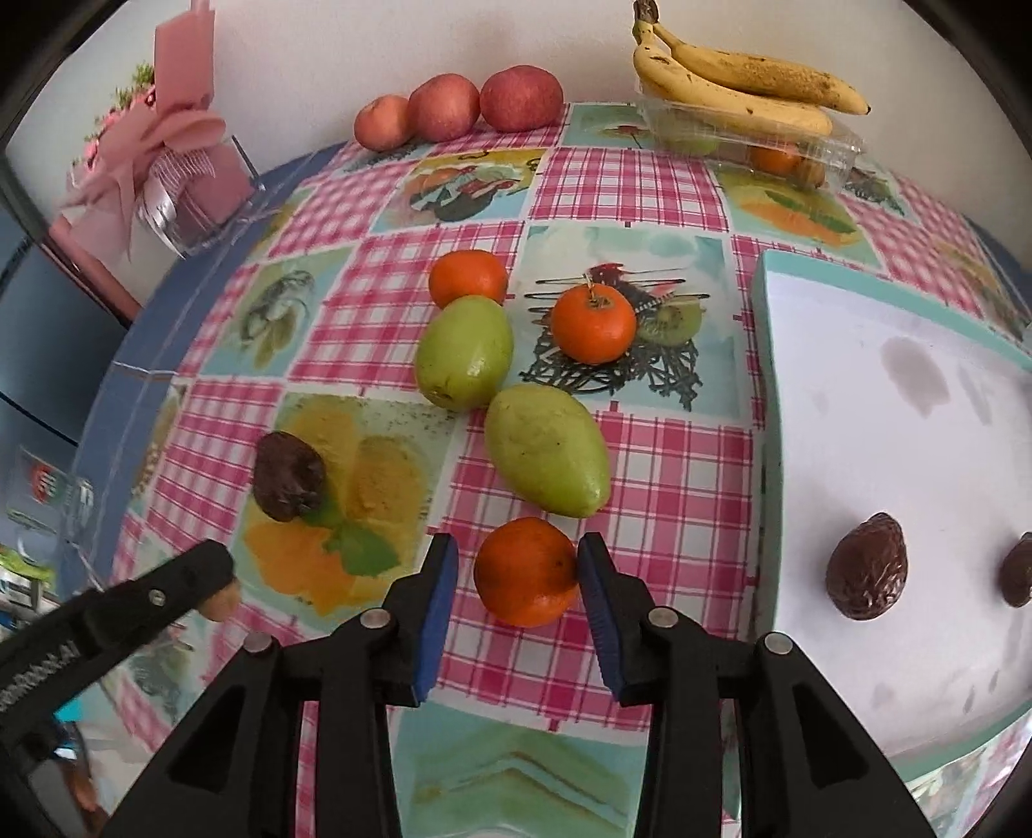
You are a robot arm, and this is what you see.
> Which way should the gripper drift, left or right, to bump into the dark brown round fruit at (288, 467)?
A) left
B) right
A
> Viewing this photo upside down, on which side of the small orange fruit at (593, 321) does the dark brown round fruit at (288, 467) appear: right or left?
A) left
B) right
B
